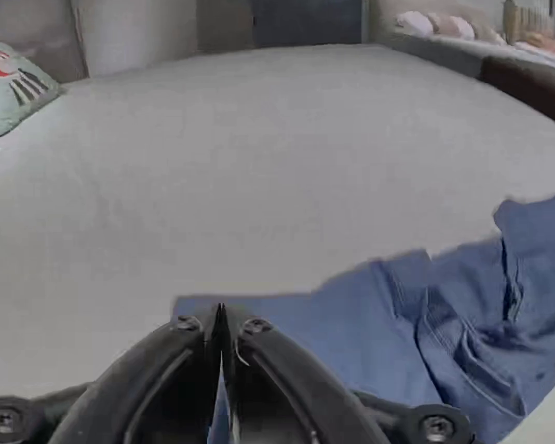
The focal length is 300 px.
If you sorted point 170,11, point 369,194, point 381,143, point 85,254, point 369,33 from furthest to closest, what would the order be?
point 369,33, point 170,11, point 381,143, point 369,194, point 85,254

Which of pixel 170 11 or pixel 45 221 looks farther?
pixel 170 11

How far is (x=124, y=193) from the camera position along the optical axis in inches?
13.01

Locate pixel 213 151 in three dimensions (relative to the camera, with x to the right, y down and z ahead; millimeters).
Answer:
(-91, -101, 406)

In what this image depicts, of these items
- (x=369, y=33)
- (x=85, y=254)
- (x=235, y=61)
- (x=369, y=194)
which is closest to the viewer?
(x=85, y=254)

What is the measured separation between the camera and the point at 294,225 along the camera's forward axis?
288 mm

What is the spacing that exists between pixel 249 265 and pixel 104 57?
110.11 inches

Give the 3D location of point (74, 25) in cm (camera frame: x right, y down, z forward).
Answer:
(-173.1, -169.5, 173.8)

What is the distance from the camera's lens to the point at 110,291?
0.22m

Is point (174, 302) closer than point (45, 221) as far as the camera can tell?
Yes

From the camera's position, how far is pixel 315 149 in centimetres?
40.3

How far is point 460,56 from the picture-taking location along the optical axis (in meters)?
1.63

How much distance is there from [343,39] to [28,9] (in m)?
2.86

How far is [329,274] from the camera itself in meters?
0.24

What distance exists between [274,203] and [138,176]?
191 mm

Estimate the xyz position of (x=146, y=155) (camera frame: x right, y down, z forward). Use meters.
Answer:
(-0.195, -0.098, 0.404)

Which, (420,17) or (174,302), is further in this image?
(420,17)

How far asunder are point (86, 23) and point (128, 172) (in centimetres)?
263.1

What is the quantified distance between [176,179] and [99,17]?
8.717 ft

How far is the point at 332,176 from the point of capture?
35.2 cm

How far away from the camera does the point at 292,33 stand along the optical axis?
8.090 feet

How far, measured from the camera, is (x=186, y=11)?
2.06m

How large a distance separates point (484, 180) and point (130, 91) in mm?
873
